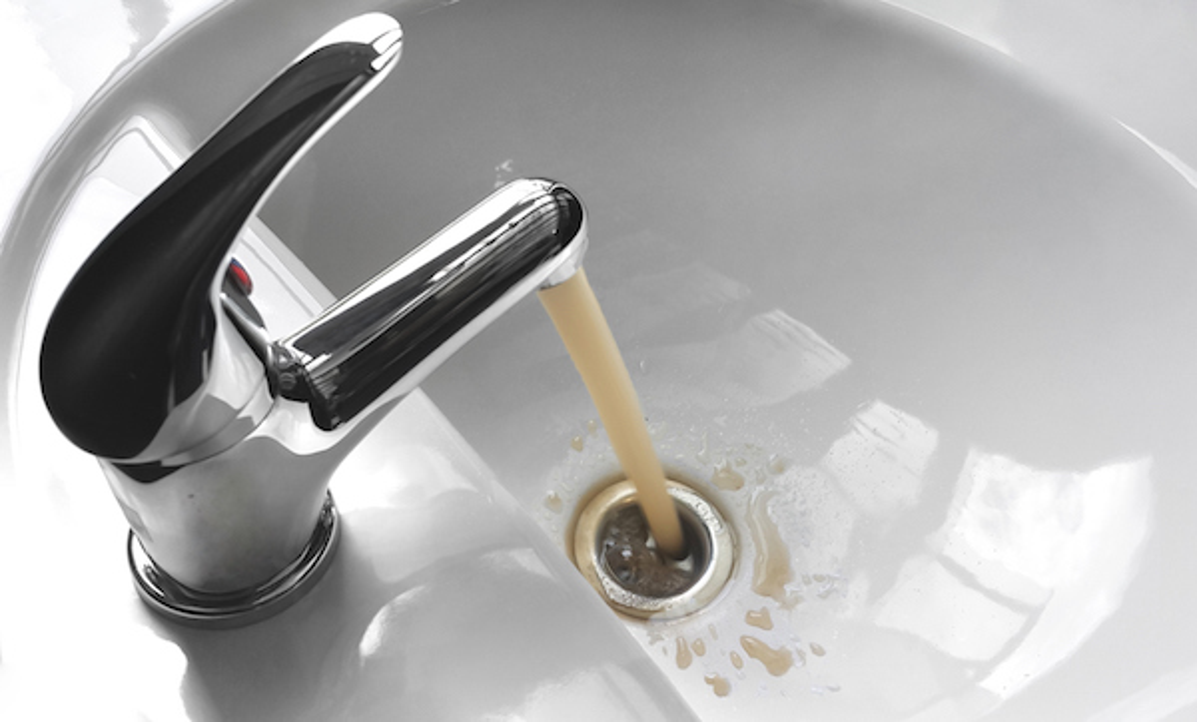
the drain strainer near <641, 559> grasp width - 5.8 centimetres
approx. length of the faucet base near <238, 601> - 5.0 centimetres
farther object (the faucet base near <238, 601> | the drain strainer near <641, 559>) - the drain strainer
